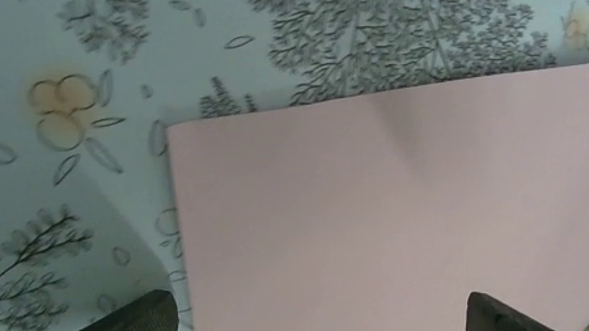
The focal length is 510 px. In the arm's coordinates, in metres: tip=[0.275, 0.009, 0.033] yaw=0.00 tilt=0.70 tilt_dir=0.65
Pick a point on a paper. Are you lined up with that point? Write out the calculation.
Paper: at (343, 223)
Where the gripper would land if lowered straight down: (276, 264)
Error right in the picture ≈ 0.026 m
Error up in the picture ≈ 0.008 m
Picture right, in the arm's axes = (cos(yaw), sin(yaw)) = (cos(0.00), sin(0.00)) = (1.000, 0.000)
Picture up, in the arm's axes = (-sin(yaw), cos(yaw)) = (0.000, 1.000)
Move = error right * picture right + error up * picture up = 0.026 * (1.000, 0.000) + 0.008 * (0.000, 1.000) = (0.026, 0.008) m
Goal = tip + move = (0.275, 0.009) + (0.026, 0.008) = (0.301, 0.017) m
Distance to move = sqrt(0.026^2 + 0.008^2) = 0.027 m
Lined up (within 0.02 m)? 0.027 >= 0.02, so no
